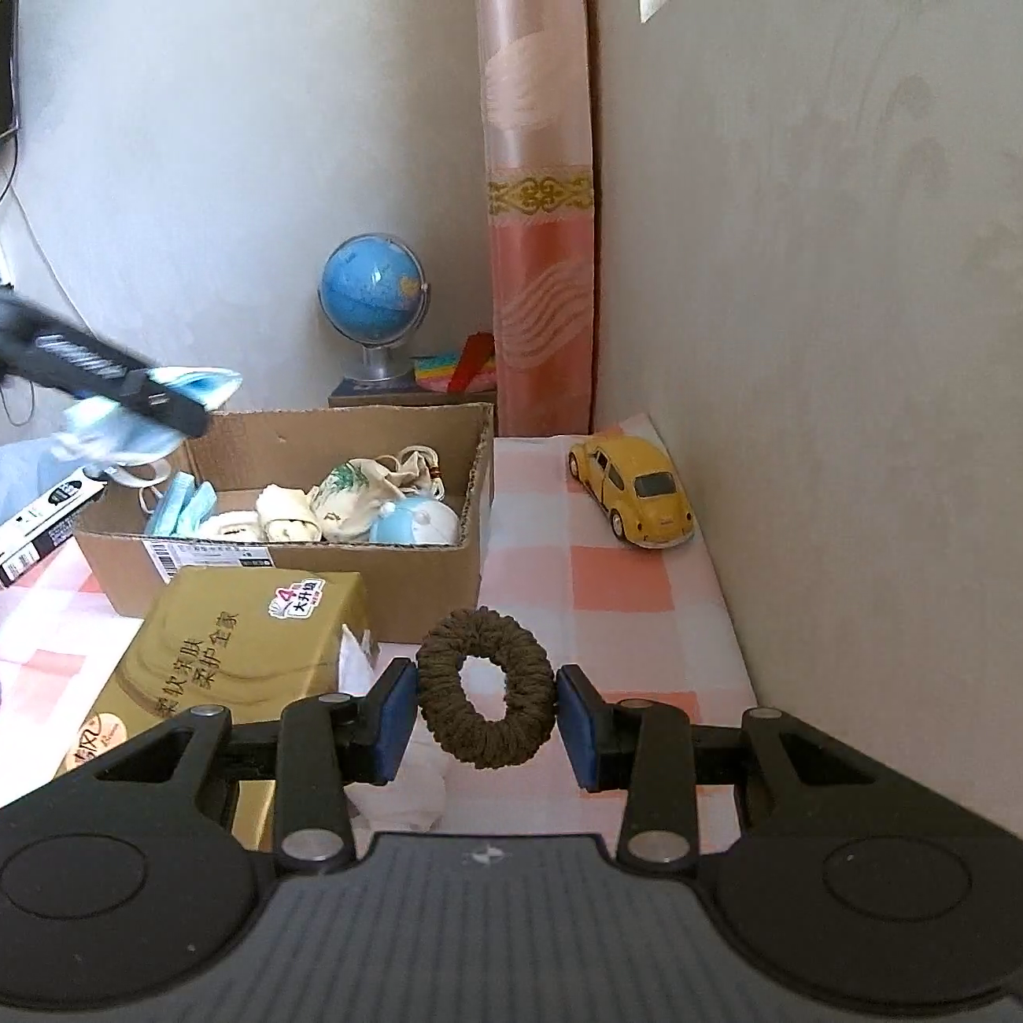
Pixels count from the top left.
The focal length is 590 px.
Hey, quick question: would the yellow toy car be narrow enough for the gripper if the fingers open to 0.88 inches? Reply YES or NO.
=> NO
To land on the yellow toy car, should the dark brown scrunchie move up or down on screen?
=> up
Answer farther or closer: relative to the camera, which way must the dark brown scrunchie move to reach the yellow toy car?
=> farther
